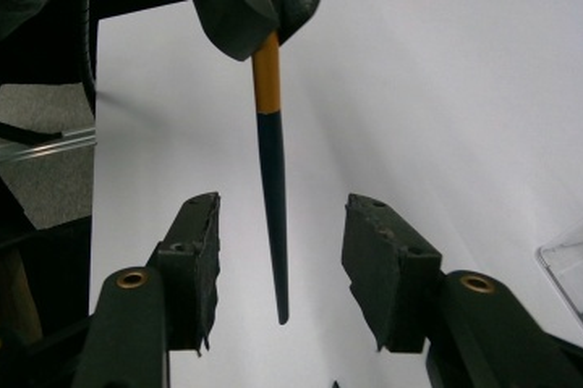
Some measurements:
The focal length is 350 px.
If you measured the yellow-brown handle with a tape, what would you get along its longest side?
1.9 cm
